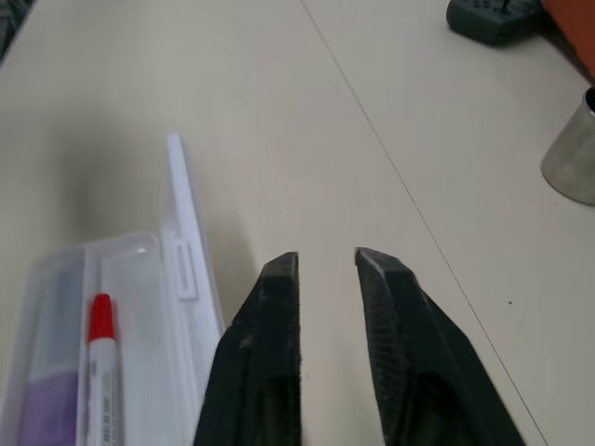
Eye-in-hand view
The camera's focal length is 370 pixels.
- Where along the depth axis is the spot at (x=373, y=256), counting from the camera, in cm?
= 8.9
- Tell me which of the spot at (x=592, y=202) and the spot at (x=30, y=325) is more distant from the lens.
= spot at (x=592, y=202)
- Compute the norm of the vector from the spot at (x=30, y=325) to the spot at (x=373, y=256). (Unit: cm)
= 24.1
